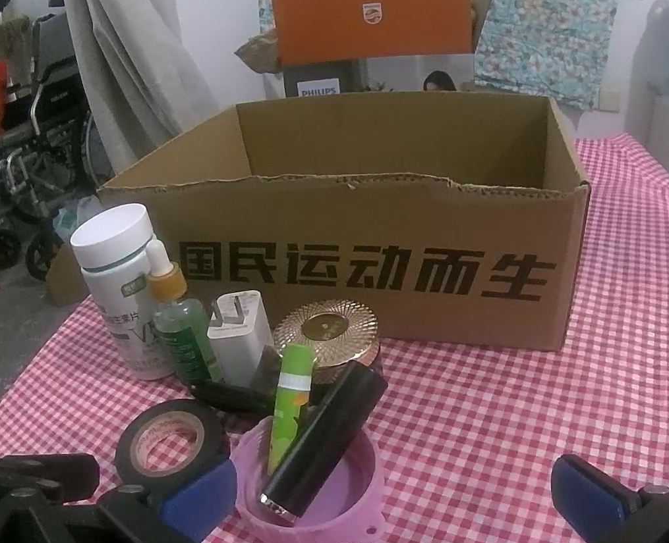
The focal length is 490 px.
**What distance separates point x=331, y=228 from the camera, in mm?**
272 mm.

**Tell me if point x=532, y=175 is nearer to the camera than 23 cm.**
No.

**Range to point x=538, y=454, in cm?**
21.7 cm.

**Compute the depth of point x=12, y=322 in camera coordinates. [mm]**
1330 mm.

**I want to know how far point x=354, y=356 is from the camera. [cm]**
23.8 cm.

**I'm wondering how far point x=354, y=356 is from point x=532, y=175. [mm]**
281 mm.

